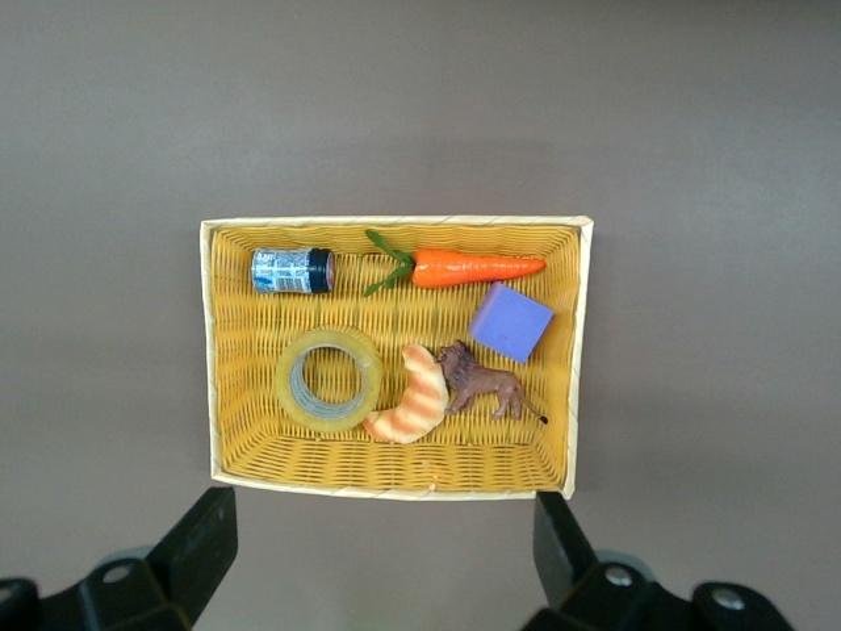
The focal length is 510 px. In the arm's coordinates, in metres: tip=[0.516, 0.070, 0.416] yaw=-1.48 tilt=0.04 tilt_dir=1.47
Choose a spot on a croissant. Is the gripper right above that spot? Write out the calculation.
Croissant: at (404, 423)
Going straight down, the gripper lands at: (425, 330)
Gap right in the picture ≈ -0.024 m
Gap up in the picture ≈ -0.099 m
Picture right, in the arm's axes = (cos(yaw), sin(yaw)) = (cos(-1.48), sin(-1.48)) = (0.091, -0.996)
Picture up, in the arm's axes = (-sin(yaw), cos(yaw)) = (0.996, 0.091)
Move = gap right × picture right + gap up × picture up = -0.024 × (0.091, -0.996) + (-0.099) × (0.996, 0.091) = (-0.101, 0.015) m
Target = tip + move = (0.516, 0.070) + (-0.101, 0.015) = (0.415, 0.085) m
Length of the move = √((-0.101)² + 0.015²) = 0.102 m
Lined up (within 0.02 m)? 0.102 ≥ 0.02, so no
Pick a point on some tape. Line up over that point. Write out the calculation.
Tape: at (319, 414)
Going straight down, the gripper lands at: (425, 330)
Gap right in the picture ≈ -0.115 m
Gap up in the picture ≈ -0.087 m
Picture right, in the arm's axes = (cos(yaw), sin(yaw)) = (cos(-1.48), sin(-1.48)) = (0.091, -0.996)
Picture up, in the arm's axes = (-sin(yaw), cos(yaw)) = (0.996, 0.091)
Move = gap right × picture right + gap up × picture up = -0.115 × (0.091, -0.996) + (-0.087) × (0.996, 0.091) = (-0.097, 0.107) m
Target = tip + move = (0.516, 0.070) + (-0.097, 0.107) = (0.419, 0.177) m
Length of the move = √((-0.097)² + 0.107²) = 0.144 m
Already lined up (within 0.02 m)? 0.144 ≥ 0.02, so no
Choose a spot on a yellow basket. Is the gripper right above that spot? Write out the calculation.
Yellow basket: at (475, 456)
Going straight down, the gripper lands at: (425, 330)
Gap right in the picture ≈ 0.053 m
Gap up in the picture ≈ -0.141 m
Picture right, in the arm's axes = (cos(yaw), sin(yaw)) = (cos(-1.48), sin(-1.48)) = (0.091, -0.996)
Picture up, in the arm's axes = (-sin(yaw), cos(yaw)) = (0.996, 0.091)
Move = gap right × picture right + gap up × picture up = 0.053 × (0.091, -0.996) + (-0.141) × (0.996, 0.091) = (-0.136, -0.066) m
Target = tip + move = (0.516, 0.070) + (-0.136, -0.066) = (0.380, 0.004) m
Length of the move = √((-0.136)² + (-0.066)²) = 0.151 m
Lined up (within 0.02 m)? 0.151 ≥ 0.02, so no
